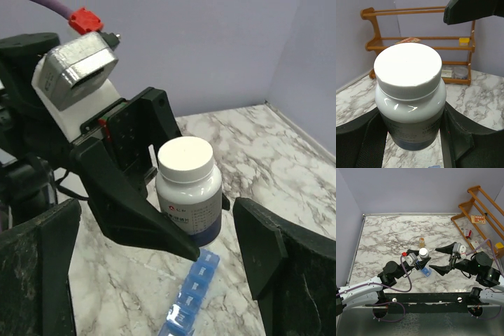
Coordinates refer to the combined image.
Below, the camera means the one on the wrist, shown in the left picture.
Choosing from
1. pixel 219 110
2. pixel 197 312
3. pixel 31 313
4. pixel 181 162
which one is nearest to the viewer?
pixel 31 313

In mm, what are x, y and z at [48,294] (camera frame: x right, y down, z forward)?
(-47, 50, 108)

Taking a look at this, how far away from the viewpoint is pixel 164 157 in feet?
0.626

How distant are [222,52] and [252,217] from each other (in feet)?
2.578

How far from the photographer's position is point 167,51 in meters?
0.739

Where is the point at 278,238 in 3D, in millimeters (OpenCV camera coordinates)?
(37, 23, 91)

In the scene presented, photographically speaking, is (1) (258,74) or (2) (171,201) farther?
(1) (258,74)

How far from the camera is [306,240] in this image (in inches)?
3.36

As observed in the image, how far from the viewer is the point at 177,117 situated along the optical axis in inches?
33.25

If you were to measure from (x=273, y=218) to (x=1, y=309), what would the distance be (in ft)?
0.317

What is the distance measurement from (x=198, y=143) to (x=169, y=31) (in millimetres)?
608

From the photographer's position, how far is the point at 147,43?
27.71 inches

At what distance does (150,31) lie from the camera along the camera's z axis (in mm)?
686

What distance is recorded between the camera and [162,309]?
1.454ft

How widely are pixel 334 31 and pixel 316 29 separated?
61 mm

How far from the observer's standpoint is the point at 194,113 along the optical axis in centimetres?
91.9

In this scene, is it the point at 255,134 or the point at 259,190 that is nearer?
the point at 259,190

